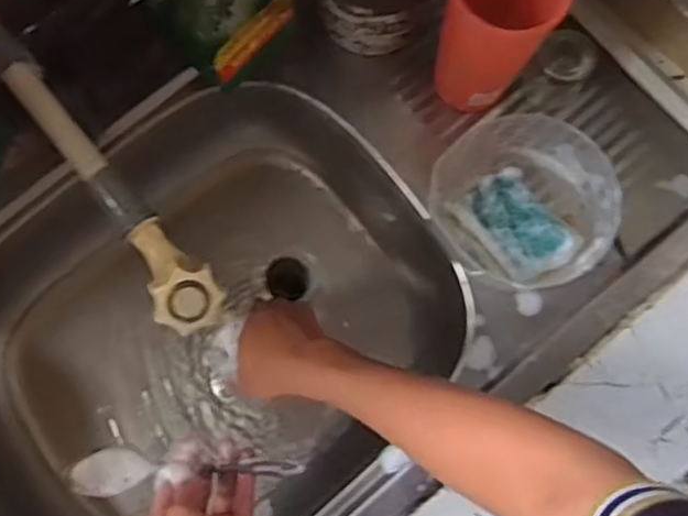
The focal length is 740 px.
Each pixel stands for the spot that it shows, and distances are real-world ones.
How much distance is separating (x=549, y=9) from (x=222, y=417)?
1.615ft

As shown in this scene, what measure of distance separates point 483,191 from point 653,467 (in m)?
0.267

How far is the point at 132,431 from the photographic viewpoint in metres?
0.756

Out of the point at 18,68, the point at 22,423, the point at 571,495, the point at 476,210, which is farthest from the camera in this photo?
the point at 22,423

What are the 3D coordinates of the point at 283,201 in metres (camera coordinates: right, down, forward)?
(-0.067, -0.063, 0.807)

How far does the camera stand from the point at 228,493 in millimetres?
598

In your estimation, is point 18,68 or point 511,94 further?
point 511,94

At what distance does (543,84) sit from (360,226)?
0.774 ft

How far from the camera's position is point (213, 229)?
0.814 meters

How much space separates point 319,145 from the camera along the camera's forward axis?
779 mm

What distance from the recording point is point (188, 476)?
57.8cm

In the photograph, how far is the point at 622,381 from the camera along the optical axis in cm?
63.9

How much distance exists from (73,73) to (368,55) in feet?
0.919

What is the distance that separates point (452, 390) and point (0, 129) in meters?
0.483

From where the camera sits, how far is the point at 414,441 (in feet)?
1.635

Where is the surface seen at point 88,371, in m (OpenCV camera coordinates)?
(-0.263, 0.115, 0.764)

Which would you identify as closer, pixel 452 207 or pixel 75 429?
pixel 452 207

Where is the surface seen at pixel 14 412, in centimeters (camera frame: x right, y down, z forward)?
(-33.1, 15.3, 74.7)

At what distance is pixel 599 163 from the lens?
620 millimetres

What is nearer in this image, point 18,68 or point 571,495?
point 571,495

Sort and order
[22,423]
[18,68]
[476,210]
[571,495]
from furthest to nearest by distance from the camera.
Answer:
[22,423] > [476,210] > [18,68] > [571,495]

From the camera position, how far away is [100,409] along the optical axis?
760 millimetres

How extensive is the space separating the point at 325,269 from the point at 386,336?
0.318 ft
